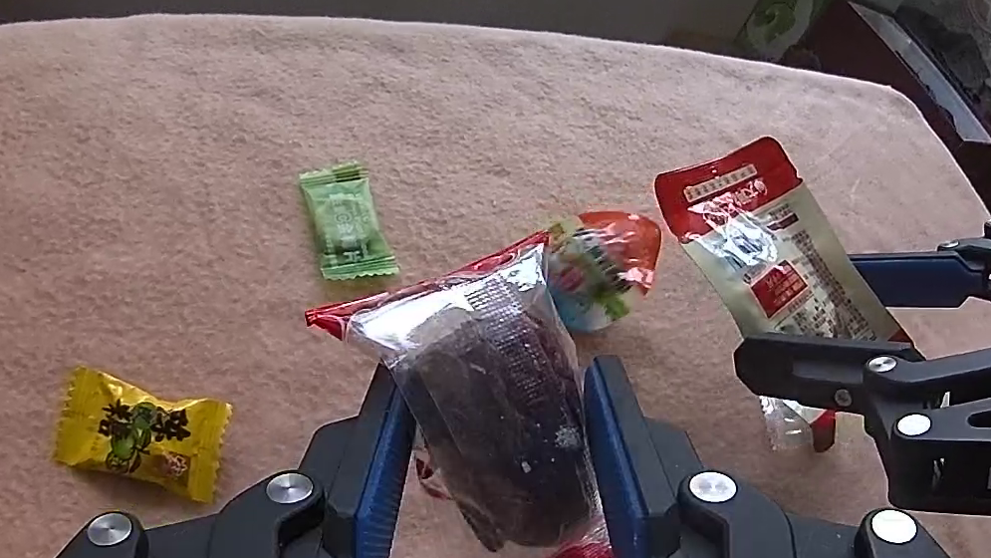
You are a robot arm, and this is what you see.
* **the green candy at 338,192 aperture needed:** 2.2 centimetres
* **the yellow candy at 116,425 depth estimate:** 13.0 centimetres
